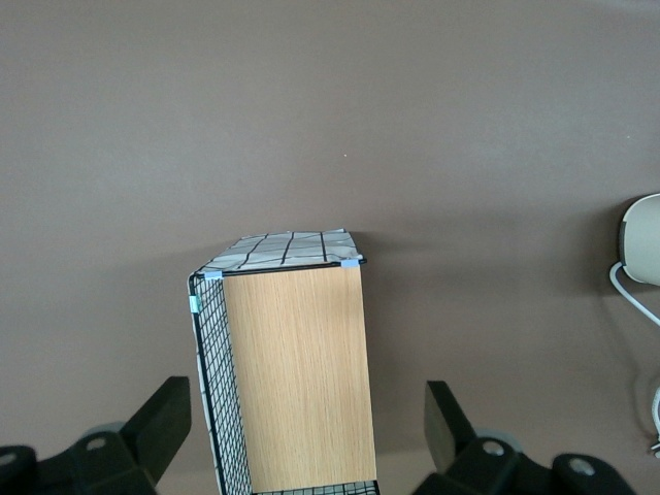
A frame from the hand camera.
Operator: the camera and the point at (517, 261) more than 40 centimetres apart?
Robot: Yes
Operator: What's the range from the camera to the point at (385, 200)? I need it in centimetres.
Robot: I'd estimate 56.5 centimetres.
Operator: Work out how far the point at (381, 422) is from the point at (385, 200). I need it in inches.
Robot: About 13.2 inches apart.
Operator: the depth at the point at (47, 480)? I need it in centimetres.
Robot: I'd say 9.5 centimetres.
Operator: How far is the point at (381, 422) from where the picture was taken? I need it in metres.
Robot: Depth: 0.609 metres.
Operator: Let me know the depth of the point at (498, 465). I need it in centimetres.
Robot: The depth is 9.0 centimetres.
